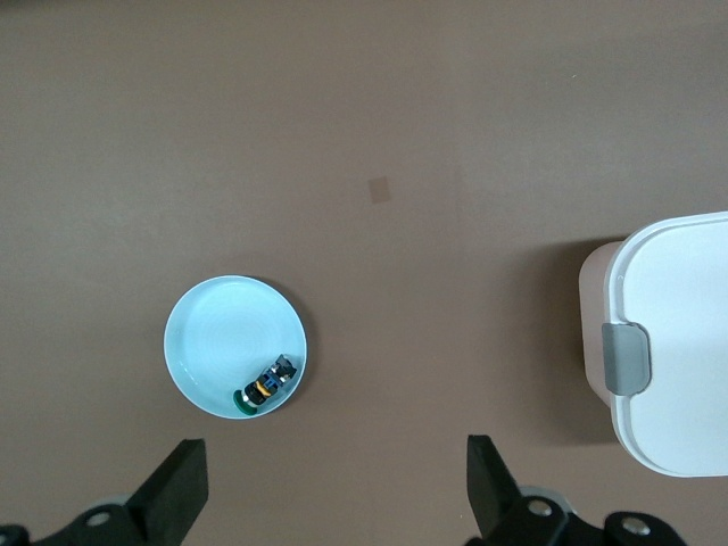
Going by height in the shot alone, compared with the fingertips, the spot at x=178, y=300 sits higher.
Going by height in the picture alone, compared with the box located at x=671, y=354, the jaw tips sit lower.
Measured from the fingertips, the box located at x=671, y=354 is 35.5 cm away.
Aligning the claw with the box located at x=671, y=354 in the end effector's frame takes 27.8 cm to the right and 2.4 cm down.
